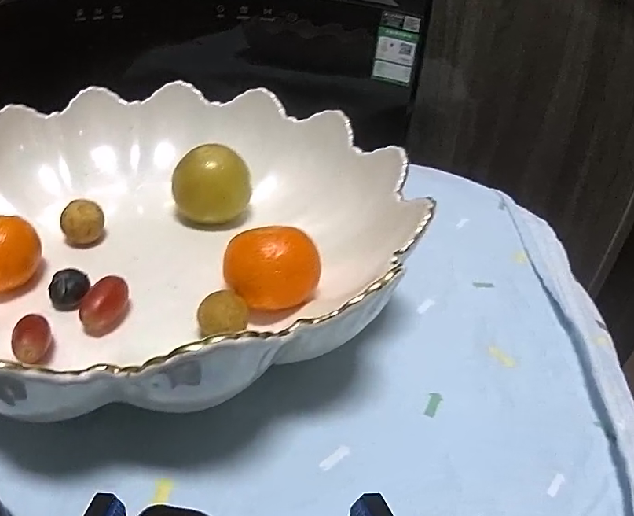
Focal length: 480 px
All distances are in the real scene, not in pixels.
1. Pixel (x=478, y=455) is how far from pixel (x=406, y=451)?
Approximately 3.2 cm
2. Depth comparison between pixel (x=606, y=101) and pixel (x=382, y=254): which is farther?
Pixel (x=606, y=101)
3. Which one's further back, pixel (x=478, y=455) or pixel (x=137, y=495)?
Pixel (x=478, y=455)
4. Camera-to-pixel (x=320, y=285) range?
Approximately 22.7 cm
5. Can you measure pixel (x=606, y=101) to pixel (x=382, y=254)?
Approximately 48.2 cm
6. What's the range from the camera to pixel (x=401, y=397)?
Approximately 19.7 cm
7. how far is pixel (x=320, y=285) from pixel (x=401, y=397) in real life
Approximately 6.4 cm
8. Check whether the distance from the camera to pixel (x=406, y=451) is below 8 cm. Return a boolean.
False
